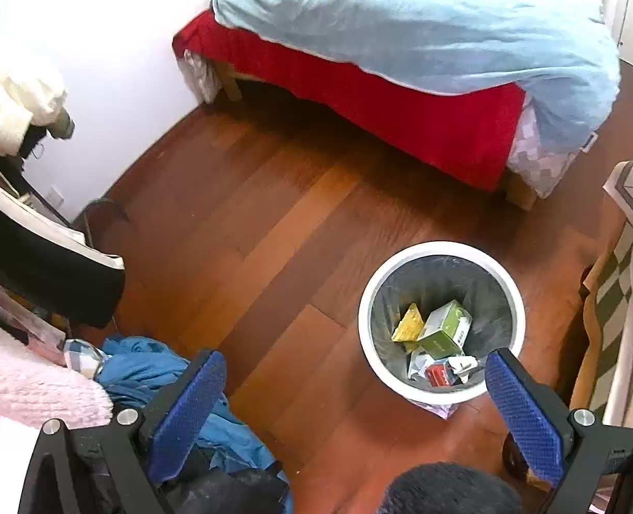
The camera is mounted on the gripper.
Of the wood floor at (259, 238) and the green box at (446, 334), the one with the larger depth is the wood floor.
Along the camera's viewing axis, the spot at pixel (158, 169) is 129.4 cm out.
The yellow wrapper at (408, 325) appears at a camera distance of 59.4 cm.
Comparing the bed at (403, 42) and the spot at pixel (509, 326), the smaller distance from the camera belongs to the spot at pixel (509, 326).
